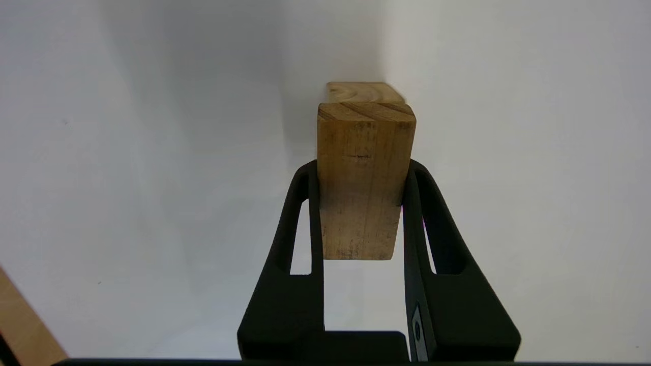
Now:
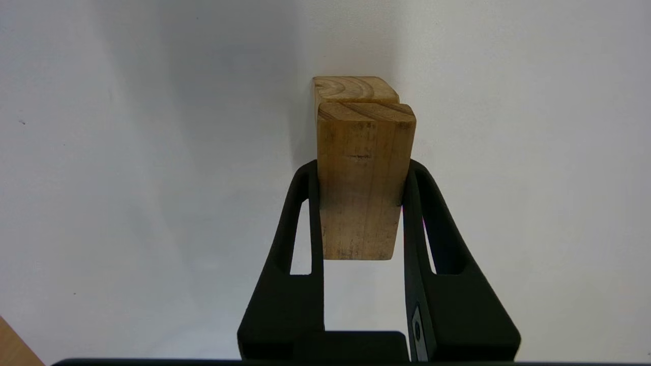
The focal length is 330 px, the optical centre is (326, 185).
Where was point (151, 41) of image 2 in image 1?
[173, 49]
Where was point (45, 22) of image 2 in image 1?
[78, 32]
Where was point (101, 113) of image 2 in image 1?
[124, 115]
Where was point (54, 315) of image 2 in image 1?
[71, 307]
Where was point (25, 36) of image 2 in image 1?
[60, 44]
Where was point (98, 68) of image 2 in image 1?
[124, 73]
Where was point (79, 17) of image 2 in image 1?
[109, 27]
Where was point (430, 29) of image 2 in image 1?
[429, 38]
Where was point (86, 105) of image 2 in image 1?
[111, 107]
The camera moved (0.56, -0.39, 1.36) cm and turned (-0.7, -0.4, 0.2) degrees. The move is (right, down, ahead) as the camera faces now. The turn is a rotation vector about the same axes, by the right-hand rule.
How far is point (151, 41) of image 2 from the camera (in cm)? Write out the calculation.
Same point in image 1: (173, 49)
Lens distortion: small
Without the rotation = (173, 49) rotated by (0.7, 0.4, -0.2) degrees = (175, 45)
Parallax in x = 175 - 151 = 24 px
Pixels from centre = 175 - 326 = -151 px
Depth = (focal length * move right - pixels from centre * move ahead) / parallax = (330 * 0.56 - (-151) * 1.36) / 24 = (184.8 - (-205.36)) / 24 = 390.16 / 24 = 16.3 cm
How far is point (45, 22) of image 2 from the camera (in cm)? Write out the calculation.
Same point in image 1: (78, 32)
Lens distortion: small
Without the rotation = (78, 32) rotated by (0.7, 0.4, -0.2) degrees = (80, 29)
Parallax in x = 80 - 45 = 35 px
Pixels from centre = 80 - 326 = -246 px
Depth = (focal length * move right - pixels from centre * move ahead) / parallax = (330 * 0.56 - (-246) * 1.36) / 35 = (184.8 - (-334.56)) / 35 = 519.36 / 35 = 14.8 cm
